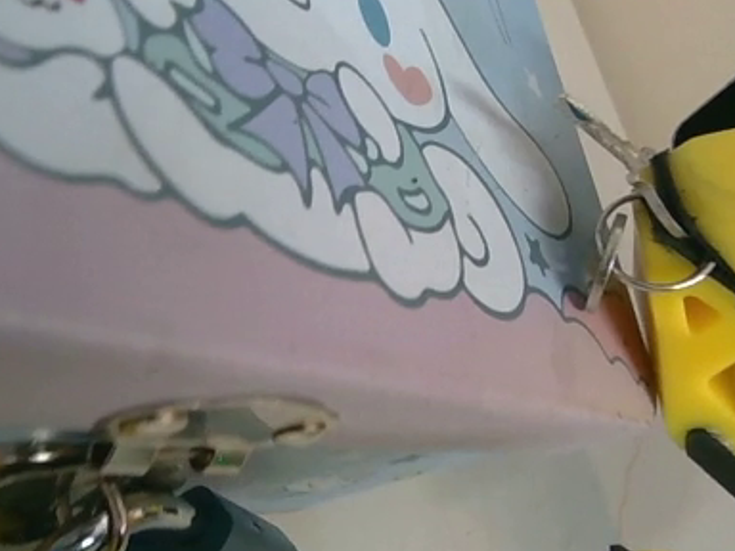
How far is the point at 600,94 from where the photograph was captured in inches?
21.79

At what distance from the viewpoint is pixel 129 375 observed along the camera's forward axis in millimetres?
48

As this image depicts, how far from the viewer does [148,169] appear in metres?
0.050

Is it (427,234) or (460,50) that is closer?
(427,234)

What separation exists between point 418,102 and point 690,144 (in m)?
0.043

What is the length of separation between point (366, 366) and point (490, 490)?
0.172 metres

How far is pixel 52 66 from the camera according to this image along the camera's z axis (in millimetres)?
47

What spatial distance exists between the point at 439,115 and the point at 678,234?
3.6cm

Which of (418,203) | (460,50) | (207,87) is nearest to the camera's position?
(207,87)

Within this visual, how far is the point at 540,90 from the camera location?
5.23 inches

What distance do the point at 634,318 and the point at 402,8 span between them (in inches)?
2.46

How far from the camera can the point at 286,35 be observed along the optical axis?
7.0cm

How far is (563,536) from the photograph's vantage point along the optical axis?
0.245 m

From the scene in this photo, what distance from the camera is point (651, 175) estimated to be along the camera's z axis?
10.5 centimetres

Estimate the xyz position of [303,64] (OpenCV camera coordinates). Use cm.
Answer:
(-0.6, -1.9, 7.0)

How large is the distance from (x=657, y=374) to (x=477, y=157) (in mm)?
47

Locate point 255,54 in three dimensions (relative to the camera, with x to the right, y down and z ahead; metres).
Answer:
(-0.010, -0.019, 0.065)

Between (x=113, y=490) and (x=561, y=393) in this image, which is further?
(x=561, y=393)

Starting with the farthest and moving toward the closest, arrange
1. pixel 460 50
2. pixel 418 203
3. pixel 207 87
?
pixel 460 50 → pixel 418 203 → pixel 207 87

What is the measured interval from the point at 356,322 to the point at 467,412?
0.068 ft

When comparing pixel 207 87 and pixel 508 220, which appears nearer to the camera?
pixel 207 87

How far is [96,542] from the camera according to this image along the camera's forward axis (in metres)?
0.069

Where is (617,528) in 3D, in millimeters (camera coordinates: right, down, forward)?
(94, 95, 282)
